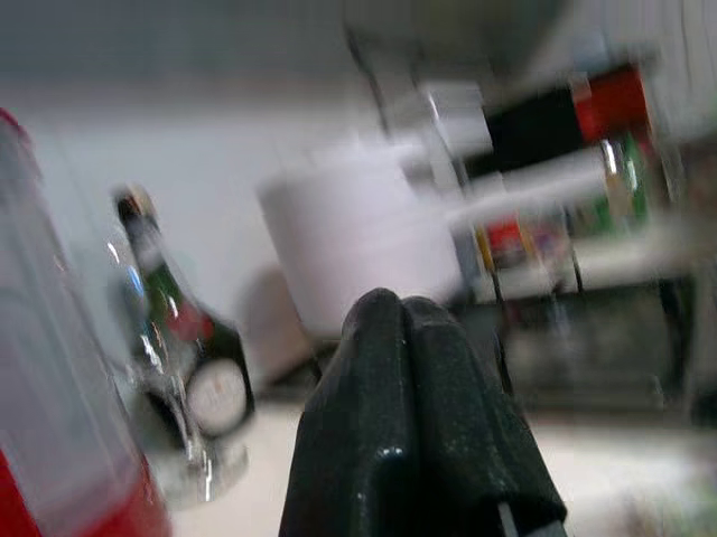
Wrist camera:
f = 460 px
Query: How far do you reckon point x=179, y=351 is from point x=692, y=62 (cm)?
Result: 132
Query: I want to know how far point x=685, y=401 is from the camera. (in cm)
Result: 25
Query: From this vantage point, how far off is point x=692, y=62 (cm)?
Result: 109
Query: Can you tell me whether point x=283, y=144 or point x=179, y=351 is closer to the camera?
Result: point x=179, y=351
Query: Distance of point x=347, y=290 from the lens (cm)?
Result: 45
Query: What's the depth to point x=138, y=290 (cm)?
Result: 42
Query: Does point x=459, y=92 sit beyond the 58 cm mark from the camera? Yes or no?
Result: yes
